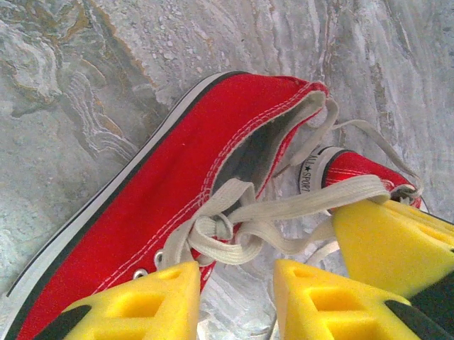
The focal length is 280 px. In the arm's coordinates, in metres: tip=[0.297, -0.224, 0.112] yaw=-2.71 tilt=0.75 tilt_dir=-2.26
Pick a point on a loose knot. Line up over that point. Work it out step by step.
Loose knot: at (213, 237)
Going straight down, the gripper lands at: (195, 251)
Gap right in the image ≈ 0.009 m
Gap up in the image ≈ 0.003 m
Image right, in the arm's axes = (cos(yaw), sin(yaw)) = (cos(-2.71), sin(-2.71)) = (-0.908, -0.418)
Image up, in the arm's axes = (-sin(yaw), cos(yaw)) = (0.418, -0.908)
Move = gap right × image right + gap up × image up = 0.009 × (-0.908, -0.418) + 0.003 × (0.418, -0.908) = (-0.007, -0.006) m
New position = tip + move = (0.297, -0.224) + (-0.007, -0.006) = (0.290, -0.230) m
Distance to move = √((-0.007)² + (-0.006)²) = 0.009 m
Lined up to begin with (within 0.02 m)? 0.009 < 0.02, so yes
